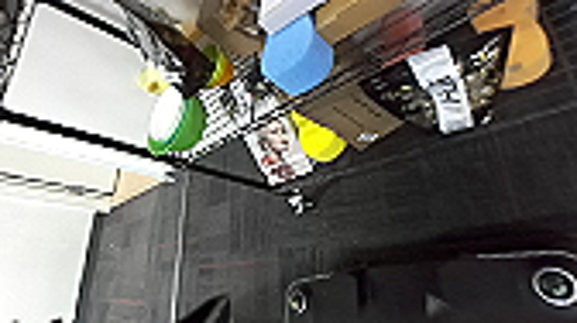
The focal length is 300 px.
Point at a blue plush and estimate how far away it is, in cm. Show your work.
Location: (297, 53)
Edges: (268, 76), (320, 42)
Span in pixels = sqrt((320 - 268)^2 + (76 - 42)^2) = 62 px
Actual span: about 9.5 cm
Distance from the camera = focal length * actual span / span in pixels = 300 * 9.5 / 62 = 46.0 cm
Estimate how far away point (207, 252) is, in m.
1.651
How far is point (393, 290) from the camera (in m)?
0.689
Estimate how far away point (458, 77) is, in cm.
53.5
